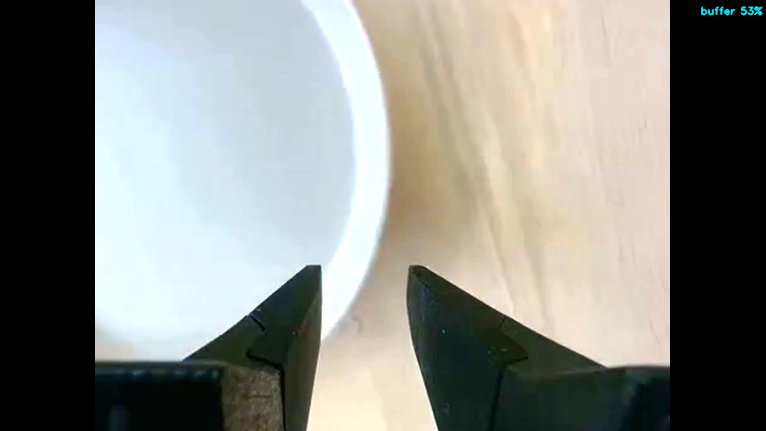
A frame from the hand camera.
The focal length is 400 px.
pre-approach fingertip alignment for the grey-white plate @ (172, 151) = left: 71 mm, then up: 26 mm
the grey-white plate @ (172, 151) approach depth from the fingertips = 53 mm
